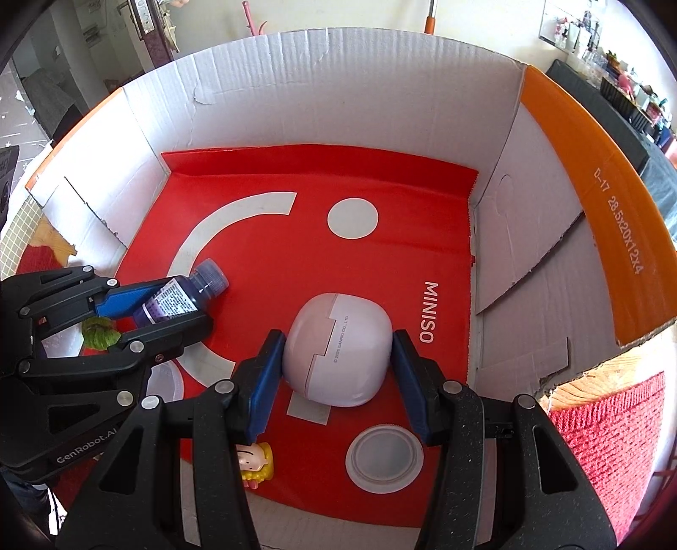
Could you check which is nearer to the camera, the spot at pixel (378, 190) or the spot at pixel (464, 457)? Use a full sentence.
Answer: In the comparison between the spot at pixel (378, 190) and the spot at pixel (464, 457), the closer to the camera is the spot at pixel (464, 457).
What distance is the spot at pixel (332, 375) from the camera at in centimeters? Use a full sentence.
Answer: From the viewpoint of this photo, the spot at pixel (332, 375) is 11.2 cm away.
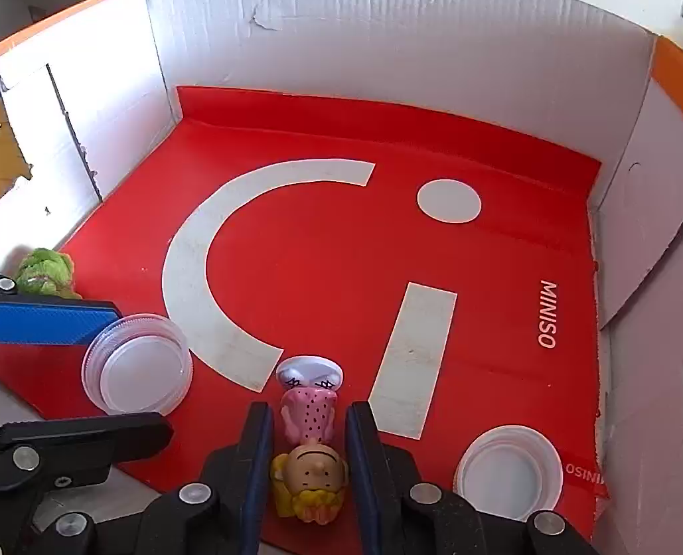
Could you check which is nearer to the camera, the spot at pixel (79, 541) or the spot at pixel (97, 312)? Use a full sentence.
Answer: In the comparison between the spot at pixel (79, 541) and the spot at pixel (97, 312), the closer to the camera is the spot at pixel (79, 541).
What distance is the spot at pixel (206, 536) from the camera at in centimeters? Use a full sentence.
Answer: From the viewpoint of this photo, the spot at pixel (206, 536) is 6.4 cm away.
